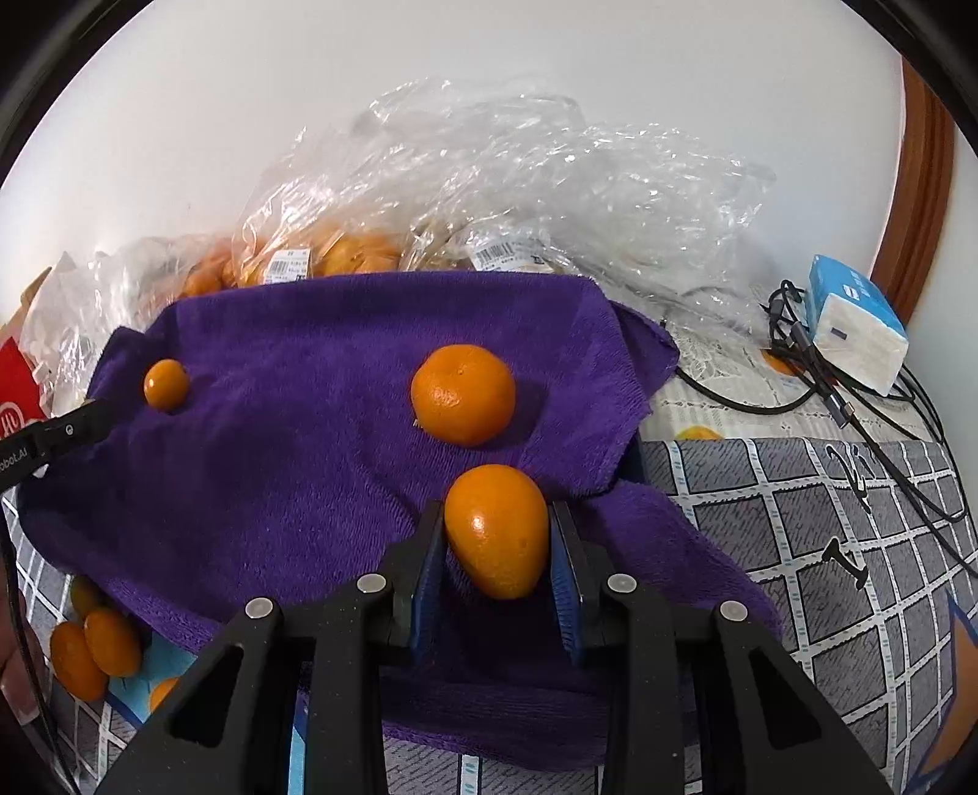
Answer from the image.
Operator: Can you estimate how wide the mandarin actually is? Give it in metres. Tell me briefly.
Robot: 0.041 m, roughly.
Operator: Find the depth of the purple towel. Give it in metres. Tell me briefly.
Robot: About 0.183 m from the camera.
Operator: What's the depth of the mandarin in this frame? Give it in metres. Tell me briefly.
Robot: Maybe 0.138 m.
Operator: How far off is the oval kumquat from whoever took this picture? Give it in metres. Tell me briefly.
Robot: That's 0.098 m.
